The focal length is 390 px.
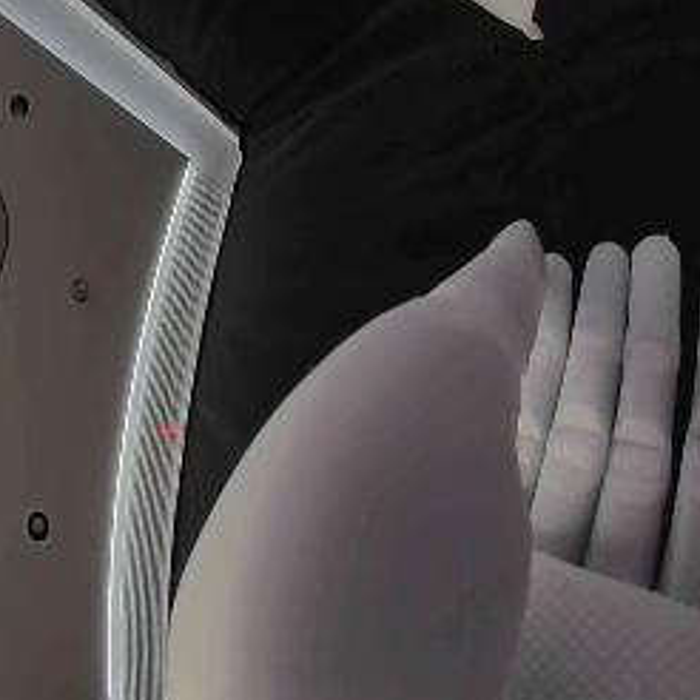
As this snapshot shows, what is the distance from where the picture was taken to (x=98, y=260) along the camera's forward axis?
4.123ft

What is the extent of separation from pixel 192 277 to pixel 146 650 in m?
1.18

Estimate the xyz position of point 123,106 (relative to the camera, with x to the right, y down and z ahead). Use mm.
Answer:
(-920, -746, 1307)

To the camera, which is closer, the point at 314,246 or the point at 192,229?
the point at 314,246

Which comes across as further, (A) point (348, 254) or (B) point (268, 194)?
(B) point (268, 194)

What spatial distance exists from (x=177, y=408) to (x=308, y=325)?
728mm

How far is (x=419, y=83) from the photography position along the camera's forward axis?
3.049 ft

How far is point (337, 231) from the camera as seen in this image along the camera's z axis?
1054 millimetres

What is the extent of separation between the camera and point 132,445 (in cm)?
131.9

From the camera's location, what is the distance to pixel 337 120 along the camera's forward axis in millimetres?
1192

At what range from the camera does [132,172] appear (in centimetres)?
134.9

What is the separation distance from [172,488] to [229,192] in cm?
101.7

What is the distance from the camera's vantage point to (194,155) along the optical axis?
5.065 feet

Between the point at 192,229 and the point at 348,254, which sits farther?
the point at 192,229

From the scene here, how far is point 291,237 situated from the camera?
4.019 feet

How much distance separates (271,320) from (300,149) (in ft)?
1.68

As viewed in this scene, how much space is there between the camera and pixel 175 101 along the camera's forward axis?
1.47m

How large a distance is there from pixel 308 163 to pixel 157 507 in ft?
3.74

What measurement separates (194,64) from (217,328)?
89.0 cm

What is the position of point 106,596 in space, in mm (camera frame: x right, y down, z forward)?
(-910, 686, 1175)

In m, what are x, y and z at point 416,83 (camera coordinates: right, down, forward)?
(0.159, -0.576, 0.939)
